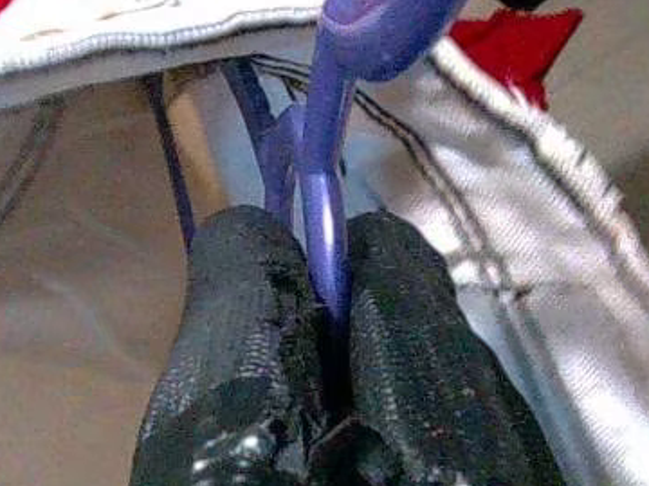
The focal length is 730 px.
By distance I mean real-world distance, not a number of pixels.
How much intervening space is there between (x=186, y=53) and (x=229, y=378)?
0.068m

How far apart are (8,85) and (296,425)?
0.242 ft

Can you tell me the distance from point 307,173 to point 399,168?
49mm

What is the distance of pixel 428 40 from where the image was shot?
6.3 cm

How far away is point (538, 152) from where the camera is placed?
0.408 ft

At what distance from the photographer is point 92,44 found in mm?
103

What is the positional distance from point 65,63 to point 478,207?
7.3 cm

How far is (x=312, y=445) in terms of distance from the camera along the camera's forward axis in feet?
0.208

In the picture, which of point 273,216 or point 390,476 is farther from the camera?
point 273,216

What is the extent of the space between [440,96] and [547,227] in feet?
0.094

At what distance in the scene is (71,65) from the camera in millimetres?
106

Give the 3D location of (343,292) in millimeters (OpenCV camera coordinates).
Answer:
(2, 5, 79)

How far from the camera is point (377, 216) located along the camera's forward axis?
0.292 ft

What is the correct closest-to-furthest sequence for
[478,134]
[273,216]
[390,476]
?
[390,476]
[273,216]
[478,134]

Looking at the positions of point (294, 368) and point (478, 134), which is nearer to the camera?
point (294, 368)

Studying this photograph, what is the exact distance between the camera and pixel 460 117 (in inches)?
4.93

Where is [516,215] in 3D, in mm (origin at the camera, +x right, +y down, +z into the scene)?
(33, -5, 127)

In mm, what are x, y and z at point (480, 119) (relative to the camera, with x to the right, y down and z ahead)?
(26, -21, 124)

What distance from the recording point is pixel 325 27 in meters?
0.071

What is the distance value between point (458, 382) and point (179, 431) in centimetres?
2.5

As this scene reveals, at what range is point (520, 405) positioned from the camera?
0.071 m

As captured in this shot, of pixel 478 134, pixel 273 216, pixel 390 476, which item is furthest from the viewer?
pixel 478 134

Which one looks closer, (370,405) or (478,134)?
(370,405)
